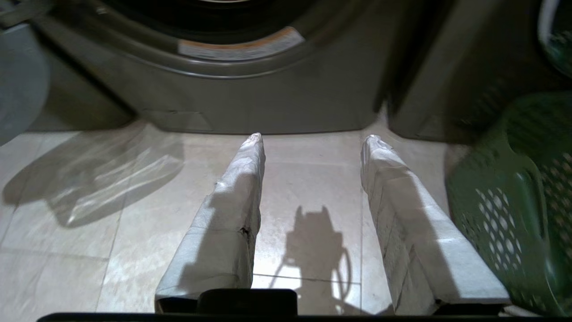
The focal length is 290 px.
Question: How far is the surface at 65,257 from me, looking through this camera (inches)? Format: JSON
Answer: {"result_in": 32.2}

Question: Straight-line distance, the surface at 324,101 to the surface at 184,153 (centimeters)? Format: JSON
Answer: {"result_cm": 44.6}

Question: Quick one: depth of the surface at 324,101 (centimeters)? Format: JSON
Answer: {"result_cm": 68.1}

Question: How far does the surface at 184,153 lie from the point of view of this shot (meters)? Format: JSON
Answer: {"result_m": 0.867}

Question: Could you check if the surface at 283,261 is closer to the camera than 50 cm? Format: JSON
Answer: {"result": false}

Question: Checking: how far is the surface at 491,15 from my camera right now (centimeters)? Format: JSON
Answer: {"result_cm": 40.5}

